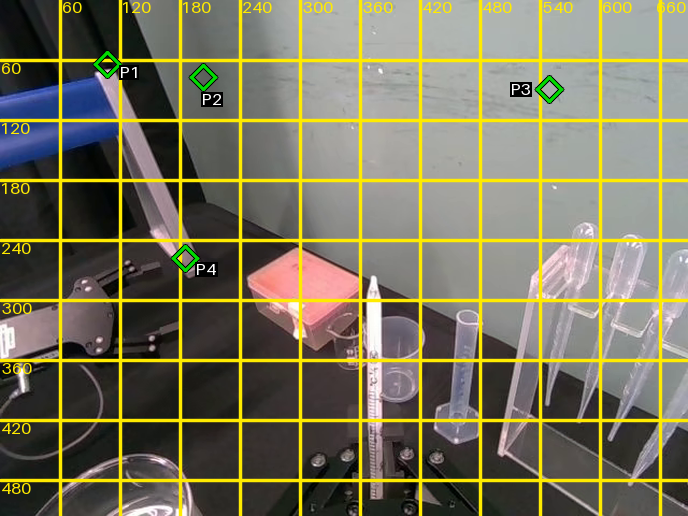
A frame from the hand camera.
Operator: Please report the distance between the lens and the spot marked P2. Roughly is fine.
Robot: 114 centimeters
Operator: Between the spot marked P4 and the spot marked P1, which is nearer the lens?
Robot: the spot marked P4
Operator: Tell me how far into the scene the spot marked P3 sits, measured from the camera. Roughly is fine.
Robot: 55 centimeters
